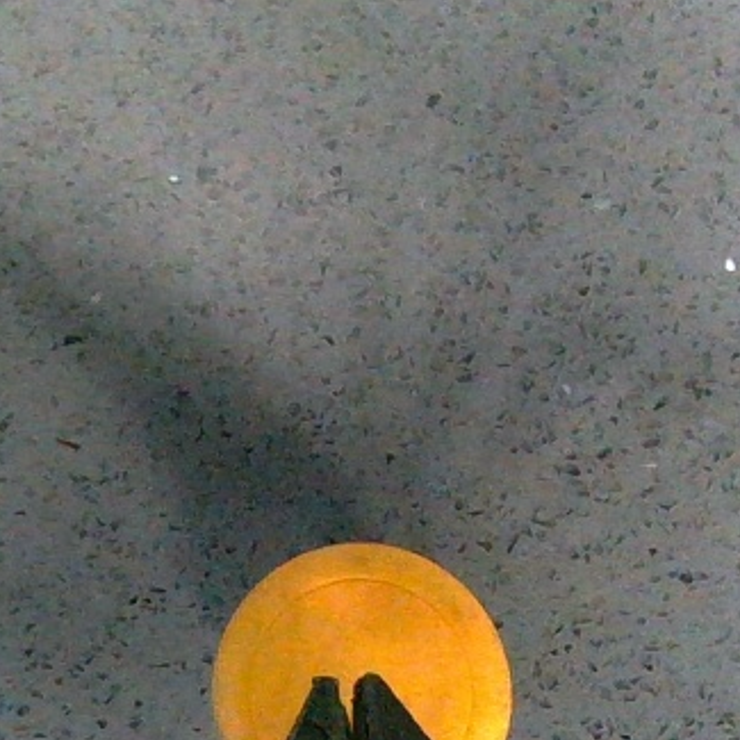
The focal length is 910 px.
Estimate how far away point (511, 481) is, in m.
0.193
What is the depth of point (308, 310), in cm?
20.5
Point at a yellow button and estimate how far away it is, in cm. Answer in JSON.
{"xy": [344, 613], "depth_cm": 11.8}
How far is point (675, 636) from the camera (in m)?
0.184
